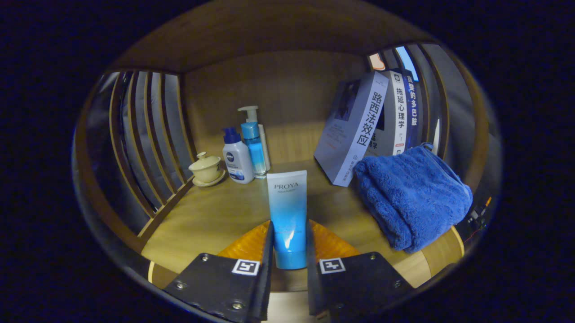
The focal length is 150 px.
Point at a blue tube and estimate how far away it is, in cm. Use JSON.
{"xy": [287, 215], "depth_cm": 13.2}
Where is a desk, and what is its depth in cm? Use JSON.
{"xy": [211, 220], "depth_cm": 20.3}
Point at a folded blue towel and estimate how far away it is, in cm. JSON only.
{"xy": [413, 197], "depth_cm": 11.9}
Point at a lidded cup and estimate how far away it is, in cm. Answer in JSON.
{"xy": [206, 168], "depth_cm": 28.8}
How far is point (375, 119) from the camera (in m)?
0.202
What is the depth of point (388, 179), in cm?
15.5
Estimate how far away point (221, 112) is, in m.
0.322
